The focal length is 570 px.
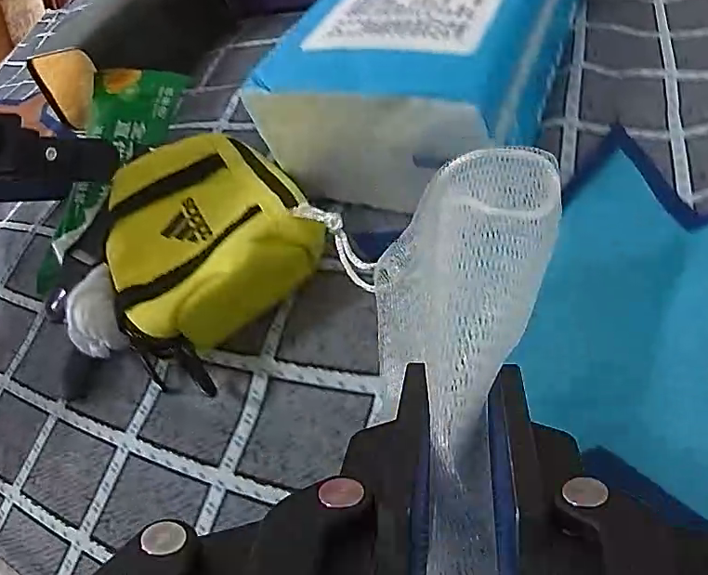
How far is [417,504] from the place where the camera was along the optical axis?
0.078 m

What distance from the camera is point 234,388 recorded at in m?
0.182

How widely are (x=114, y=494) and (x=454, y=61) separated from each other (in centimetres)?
17.5

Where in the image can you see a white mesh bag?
(483, 243)

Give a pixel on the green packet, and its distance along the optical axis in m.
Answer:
(121, 123), 0.266 m

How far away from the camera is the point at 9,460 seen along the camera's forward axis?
0.191 metres

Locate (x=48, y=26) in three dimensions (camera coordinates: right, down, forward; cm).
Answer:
(-34.7, -26.6, 51.3)

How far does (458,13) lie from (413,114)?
0.045 meters

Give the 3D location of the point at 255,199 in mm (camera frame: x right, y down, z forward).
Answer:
(-35, -31, 200)

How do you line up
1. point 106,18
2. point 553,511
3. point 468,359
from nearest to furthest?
point 553,511, point 468,359, point 106,18

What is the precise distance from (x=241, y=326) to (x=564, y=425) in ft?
0.333

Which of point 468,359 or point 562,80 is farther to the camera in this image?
point 562,80

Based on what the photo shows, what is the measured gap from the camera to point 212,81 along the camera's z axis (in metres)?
0.309

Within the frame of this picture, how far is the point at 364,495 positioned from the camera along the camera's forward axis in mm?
77

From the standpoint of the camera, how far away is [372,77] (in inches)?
6.50

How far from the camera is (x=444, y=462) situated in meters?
0.112

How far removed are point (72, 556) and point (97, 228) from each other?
144 millimetres

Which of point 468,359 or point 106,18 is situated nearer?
point 468,359

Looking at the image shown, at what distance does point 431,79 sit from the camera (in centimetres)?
15.7
